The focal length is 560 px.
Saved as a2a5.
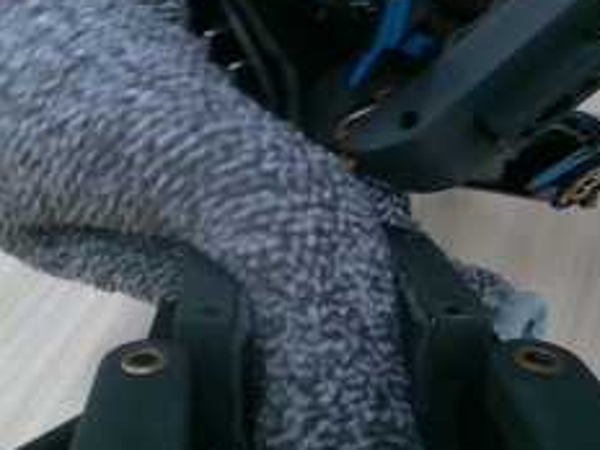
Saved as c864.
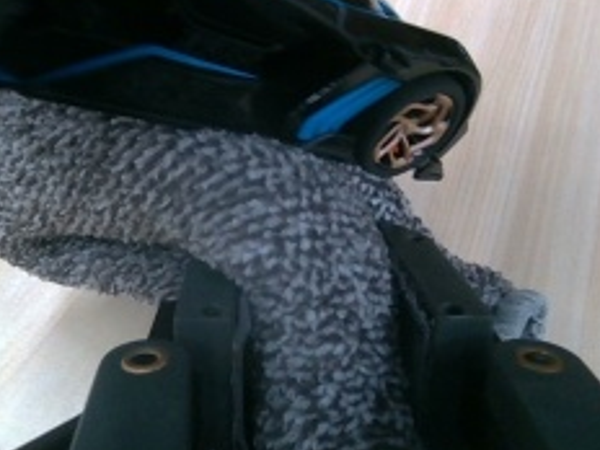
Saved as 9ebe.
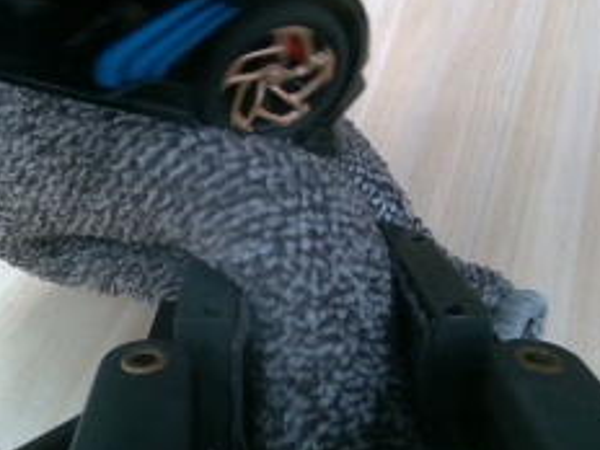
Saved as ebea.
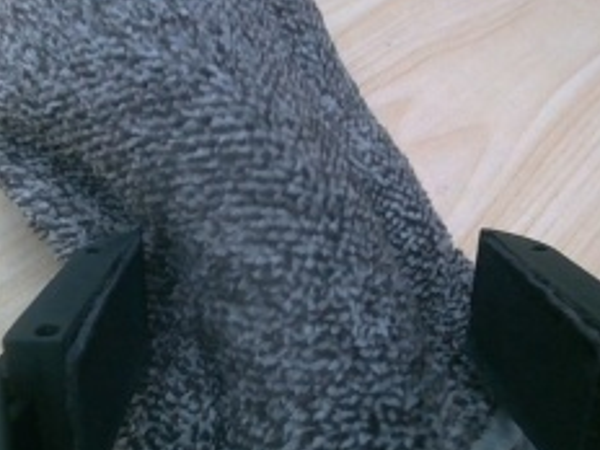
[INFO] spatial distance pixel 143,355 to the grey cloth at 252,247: 3 cm
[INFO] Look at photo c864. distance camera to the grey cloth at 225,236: 8 cm
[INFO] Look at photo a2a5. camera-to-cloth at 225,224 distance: 8 cm
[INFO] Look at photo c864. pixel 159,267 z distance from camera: 10 cm
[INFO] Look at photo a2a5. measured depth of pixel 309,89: 12 cm
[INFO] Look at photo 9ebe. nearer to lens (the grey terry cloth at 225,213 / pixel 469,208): the grey terry cloth at 225,213
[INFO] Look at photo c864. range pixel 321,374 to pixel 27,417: 11 cm
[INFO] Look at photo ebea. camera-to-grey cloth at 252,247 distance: 8 cm
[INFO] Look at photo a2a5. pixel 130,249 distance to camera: 10 cm
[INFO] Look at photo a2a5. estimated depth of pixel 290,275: 8 cm
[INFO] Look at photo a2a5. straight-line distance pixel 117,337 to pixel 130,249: 10 cm
